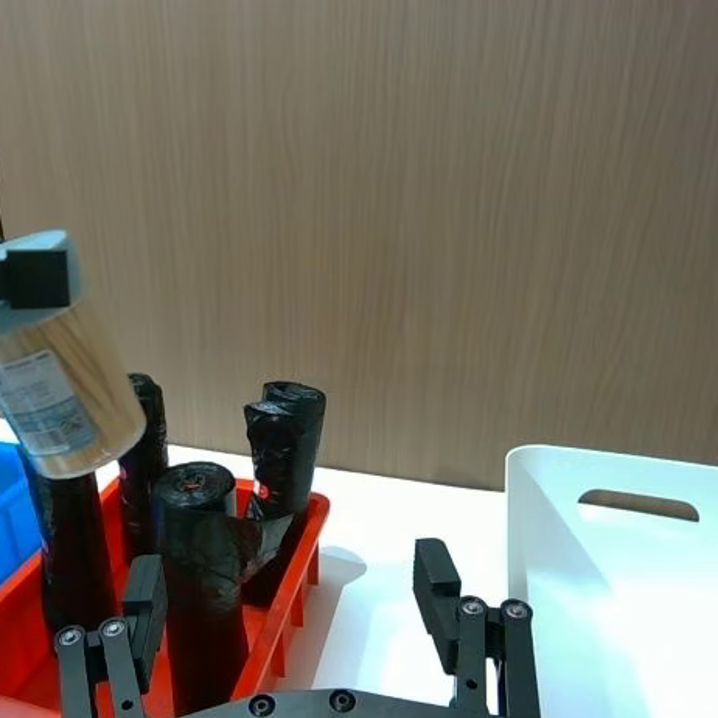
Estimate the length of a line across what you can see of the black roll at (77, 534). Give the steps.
True span ~ 3.7 cm
Endpoints: (42, 540), (103, 531)
Span in pixels = sqrt((103 - 42)**2 + (540 - 531)**2) = 62 px
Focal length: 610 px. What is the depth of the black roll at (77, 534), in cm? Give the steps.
Depth = focal length * true span / span in pixels = 610 * 3.7 / 62 = 36.4 cm
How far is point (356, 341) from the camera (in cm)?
59.9
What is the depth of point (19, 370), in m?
0.206
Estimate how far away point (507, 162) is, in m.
0.502
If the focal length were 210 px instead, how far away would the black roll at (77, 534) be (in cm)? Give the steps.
Depth = focal length * true span / span in pixels = 210 * 3.7 / 62 = 12.5 cm
